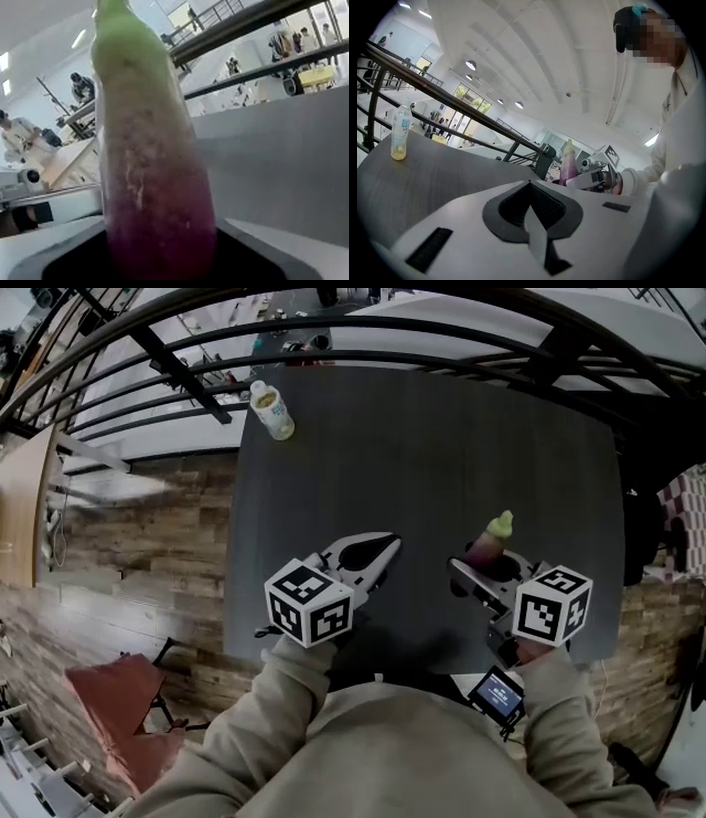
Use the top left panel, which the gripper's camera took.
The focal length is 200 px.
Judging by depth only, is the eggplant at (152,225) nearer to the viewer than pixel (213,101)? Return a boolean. true
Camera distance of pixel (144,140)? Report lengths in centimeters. Roughly 8.1 centimeters from the viewpoint.
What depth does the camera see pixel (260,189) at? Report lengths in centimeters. It's about 39.5 centimeters away.
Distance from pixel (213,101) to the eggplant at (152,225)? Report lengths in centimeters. approx 474.2 centimeters
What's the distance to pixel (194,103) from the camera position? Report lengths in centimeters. That's 419.6 centimeters.
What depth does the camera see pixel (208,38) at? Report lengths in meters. I'd estimate 0.665 meters.
